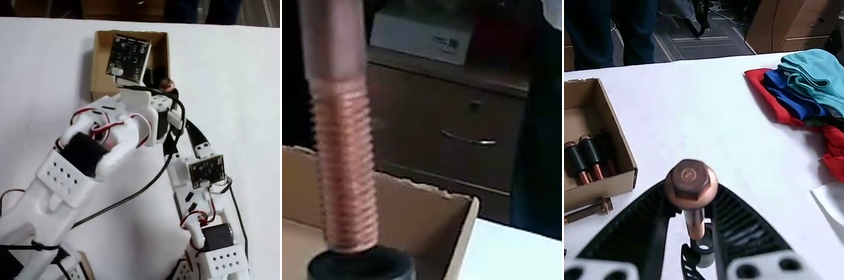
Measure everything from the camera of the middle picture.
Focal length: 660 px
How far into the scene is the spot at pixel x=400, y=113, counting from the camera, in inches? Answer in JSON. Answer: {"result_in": 47.9}
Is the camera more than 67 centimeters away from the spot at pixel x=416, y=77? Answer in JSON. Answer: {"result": true}
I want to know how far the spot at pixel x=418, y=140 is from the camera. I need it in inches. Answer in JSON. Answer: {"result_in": 48.6}
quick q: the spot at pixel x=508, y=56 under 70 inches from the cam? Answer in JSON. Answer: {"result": true}
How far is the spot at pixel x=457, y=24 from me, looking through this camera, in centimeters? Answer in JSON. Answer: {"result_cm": 123.3}
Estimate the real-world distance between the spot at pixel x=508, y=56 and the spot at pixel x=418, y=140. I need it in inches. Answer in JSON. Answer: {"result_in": 10.2}
